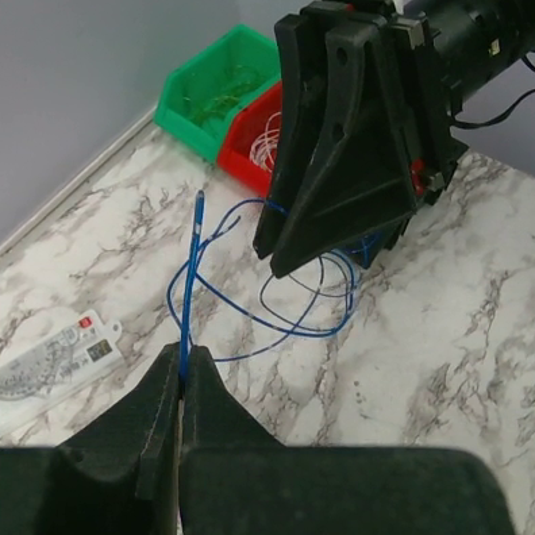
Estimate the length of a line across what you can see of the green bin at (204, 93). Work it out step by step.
Physical size ~ 18.6 cm
Edges: (177, 138), (258, 33)
Size in the image = sqrt((258 - 177)**2 + (138 - 33)**2) = 133 px
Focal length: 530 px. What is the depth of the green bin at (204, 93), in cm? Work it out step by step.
Depth = focal length * physical size / size in the image = 530 * 18.6 / 133 = 74.1 cm
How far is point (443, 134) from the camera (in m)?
0.248
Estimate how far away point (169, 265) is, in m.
0.655
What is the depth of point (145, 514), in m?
0.052
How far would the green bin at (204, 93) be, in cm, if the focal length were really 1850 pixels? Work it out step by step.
Depth = focal length * physical size / size in the image = 1850 * 18.6 / 133 = 258.7 cm
